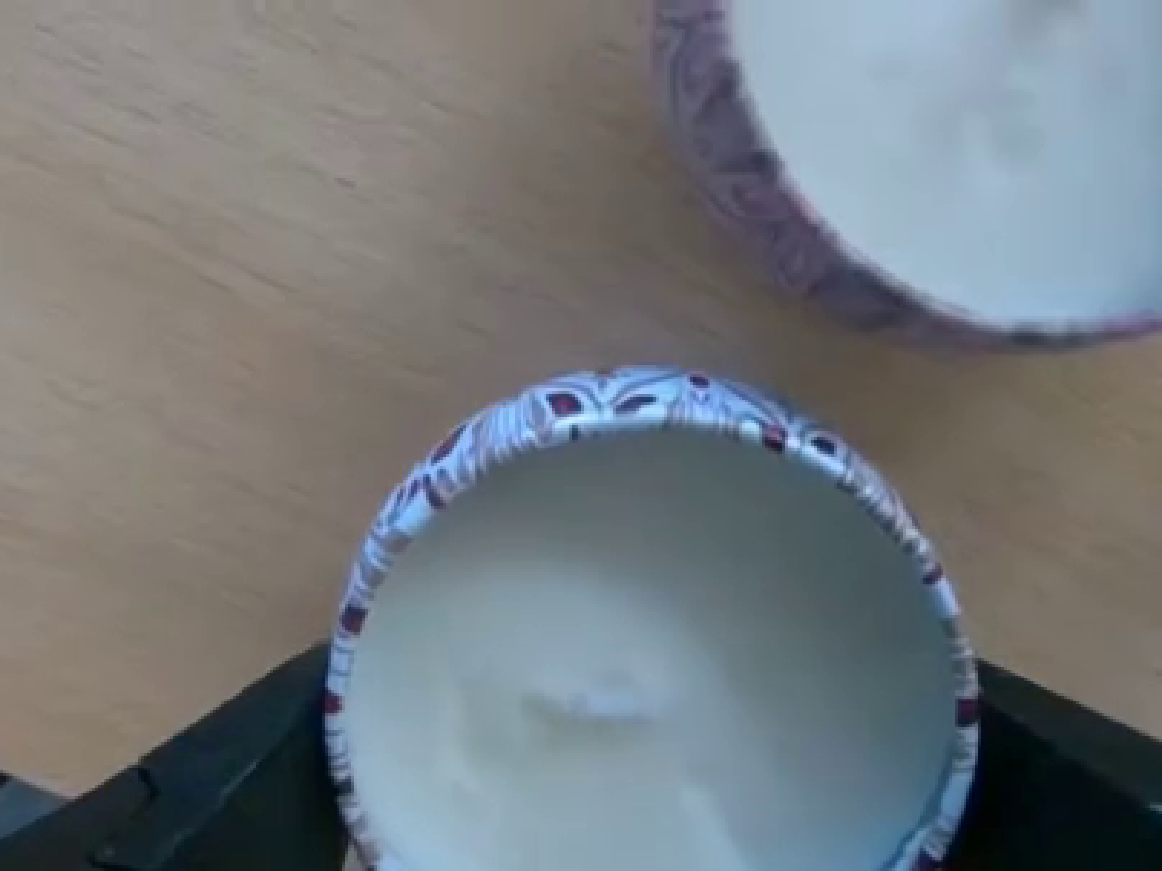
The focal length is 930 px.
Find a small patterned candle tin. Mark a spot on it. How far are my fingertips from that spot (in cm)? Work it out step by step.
Where the fingertips would meet: pixel (648, 675), depth: about 10.9 cm
Small patterned candle tin: pixel (648, 691), depth: about 9.1 cm
Ahead = object depth - fingertip depth = 9.1 - 10.9 = -1.8 cm
Right of the fingertips: about -0.2 cm
Down from the fingertips: about -0.1 cm
Straight-line distance = sqrt(ahead^2 + right^2 + down^2) = sqrt((-1.8)^2 + (-0.2)^2 + (-0.1)^2) = 1.8 cm
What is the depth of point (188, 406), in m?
0.111
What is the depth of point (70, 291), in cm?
10.8
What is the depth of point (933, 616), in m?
0.082
